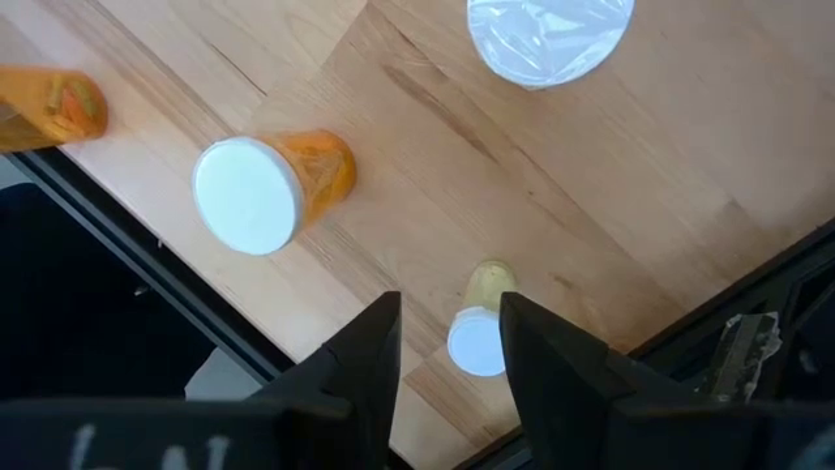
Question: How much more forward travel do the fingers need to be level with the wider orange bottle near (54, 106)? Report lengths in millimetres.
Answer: 121 millimetres

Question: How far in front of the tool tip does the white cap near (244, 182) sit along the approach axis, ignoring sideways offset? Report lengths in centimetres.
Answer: 5.2 centimetres

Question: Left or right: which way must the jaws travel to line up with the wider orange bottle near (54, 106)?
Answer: Left

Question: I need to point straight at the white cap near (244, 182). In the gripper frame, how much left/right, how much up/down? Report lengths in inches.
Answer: Left 2.8 inches, up 0.8 inches

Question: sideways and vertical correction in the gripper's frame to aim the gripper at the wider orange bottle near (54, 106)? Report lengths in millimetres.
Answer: Left 191 millimetres, up 43 millimetres

